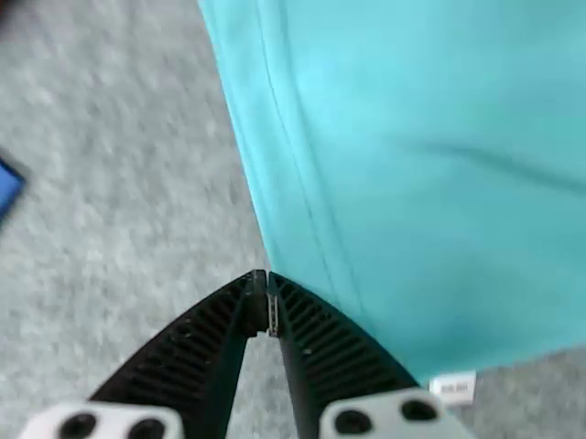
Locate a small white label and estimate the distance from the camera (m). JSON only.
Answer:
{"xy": [453, 387], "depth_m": 0.147}

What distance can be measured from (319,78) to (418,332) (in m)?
0.087

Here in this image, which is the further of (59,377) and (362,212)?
(59,377)

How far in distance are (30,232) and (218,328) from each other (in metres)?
0.080

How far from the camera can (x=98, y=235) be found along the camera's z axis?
0.454ft

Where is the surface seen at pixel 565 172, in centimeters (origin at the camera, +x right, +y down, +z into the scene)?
(8.6, -1.3, 12.7)

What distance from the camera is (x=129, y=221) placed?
137 mm

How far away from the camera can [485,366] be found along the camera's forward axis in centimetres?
14.2

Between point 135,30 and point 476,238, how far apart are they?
12.1 centimetres

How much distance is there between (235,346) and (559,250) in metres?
0.103

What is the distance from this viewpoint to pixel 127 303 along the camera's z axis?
143 mm

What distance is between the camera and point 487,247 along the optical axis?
5.13 inches

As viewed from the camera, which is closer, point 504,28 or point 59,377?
point 504,28

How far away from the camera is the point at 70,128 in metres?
0.131

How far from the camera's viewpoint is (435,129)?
0.412ft

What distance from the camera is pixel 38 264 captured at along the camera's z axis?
14.1 centimetres

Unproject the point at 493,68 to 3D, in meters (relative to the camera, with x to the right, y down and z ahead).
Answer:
(0.062, -0.043, 0.122)
